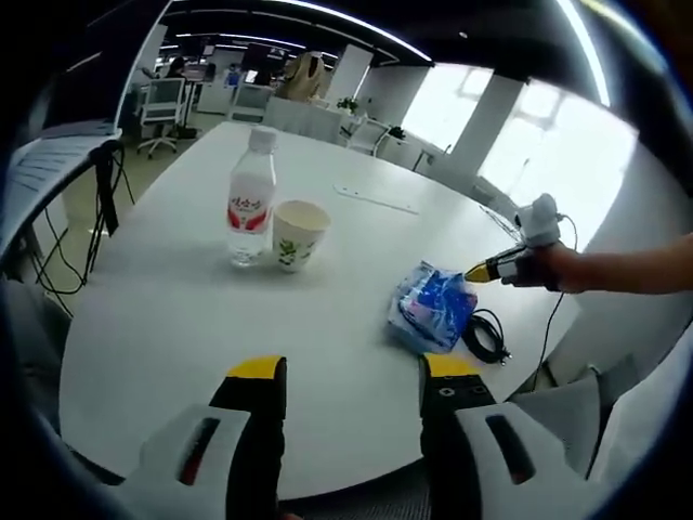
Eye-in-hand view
| larger camera distance pixel (251, 267) or pixel (532, 327) | pixel (532, 327) |
| larger camera distance pixel (441, 391) or pixel (437, 135) | pixel (437, 135) |
| larger camera distance pixel (365, 455) or pixel (297, 159) | pixel (297, 159) |
| distance camera to pixel (212, 246) (centimetres) | 28 |
